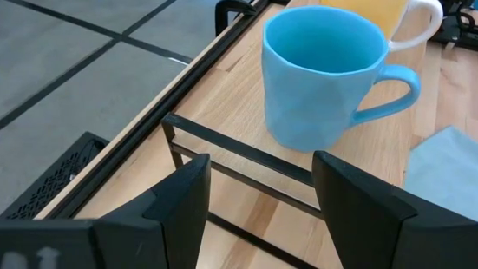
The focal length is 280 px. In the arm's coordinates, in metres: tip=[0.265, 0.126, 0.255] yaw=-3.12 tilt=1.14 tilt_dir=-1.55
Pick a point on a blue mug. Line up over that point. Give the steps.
Blue mug: at (324, 46)
Going straight down, the gripper lands: below the image
Error right in the image ≈ 0.066 m
Error up in the image ≈ 0.143 m
Image right, in the arm's axes = (cos(yaw), sin(yaw)) = (cos(-3.12), sin(-3.12)) = (-1.000, -0.022)
Image up, in the arm's axes = (-sin(yaw), cos(yaw)) = (0.022, -1.000)
Move = error right × image right + error up × image up = 0.066 × (-1.000, -0.022) + 0.143 × (0.022, -1.000) = (-0.063, -0.144) m
Target = tip + move = (0.265, 0.126) + (-0.063, -0.144) = (0.202, -0.018) m
Length of the move = √((-0.063)² + (-0.144)²) = 0.157 m
Lined up before moving (within 0.02 m)? 0.157 ≥ 0.02, so no
